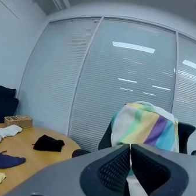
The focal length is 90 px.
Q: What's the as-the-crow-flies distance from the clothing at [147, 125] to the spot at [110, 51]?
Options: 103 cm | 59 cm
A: 103 cm
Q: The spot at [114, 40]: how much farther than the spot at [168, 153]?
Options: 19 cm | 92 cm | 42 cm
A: 92 cm
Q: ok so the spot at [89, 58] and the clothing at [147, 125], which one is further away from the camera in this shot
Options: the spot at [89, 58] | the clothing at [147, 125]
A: the spot at [89, 58]
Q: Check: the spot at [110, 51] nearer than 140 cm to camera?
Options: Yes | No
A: Yes
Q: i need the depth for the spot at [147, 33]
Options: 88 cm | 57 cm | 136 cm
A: 88 cm
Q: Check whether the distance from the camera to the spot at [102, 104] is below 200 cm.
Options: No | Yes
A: Yes
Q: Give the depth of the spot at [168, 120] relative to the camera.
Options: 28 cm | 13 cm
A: 13 cm
